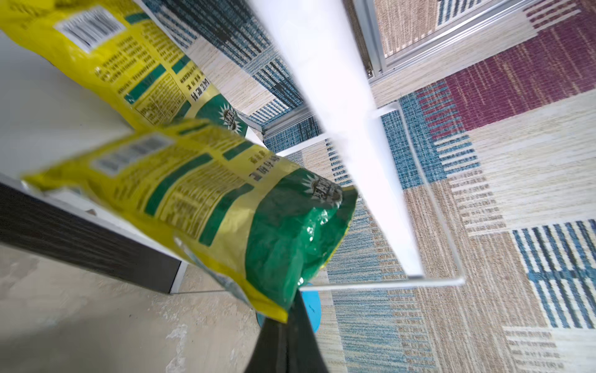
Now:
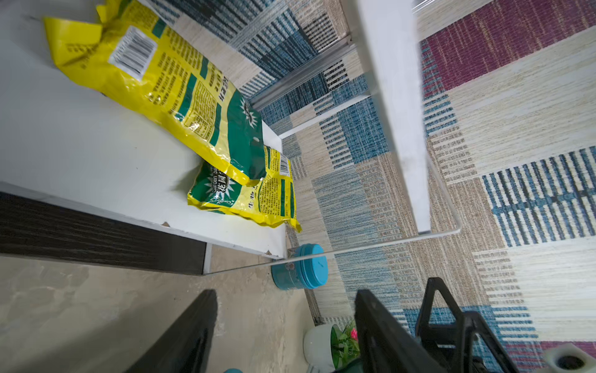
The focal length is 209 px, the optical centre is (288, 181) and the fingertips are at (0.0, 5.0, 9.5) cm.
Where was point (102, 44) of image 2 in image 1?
[55, 12]
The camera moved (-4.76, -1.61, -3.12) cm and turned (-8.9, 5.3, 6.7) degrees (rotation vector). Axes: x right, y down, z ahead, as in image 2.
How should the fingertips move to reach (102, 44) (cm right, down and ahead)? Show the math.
Same point in image 1: (55, 12)
Lens distortion: small
Corrected for the turn = (55, 12) rotated by (8.9, -5.3, -6.7) degrees = (-66, -40)
Parallax in x = -66 - 102 = -168 px
Pixels from centre = -66 - 288 = -354 px
Depth = (focal length × move right - pixels from centre × move ahead) / parallax = (209 × (-4.76) - (-354) × (-3.12)) / (-168) = (-994.84 - 1104.48) / (-168) = -2099.32 / (-168) = 12.5 cm
Right of the camera ≈ -11.1 cm
Down from the camera ≈ -7.7 cm
From the fingertips = (right, down, depth) - fingertips = (-11.1, -7.7, 12.5) - (0.0, 5.0, 9.5) = (-11.1, -12.7, 3.0) cm
Would the fingertips close on that exact spot? no
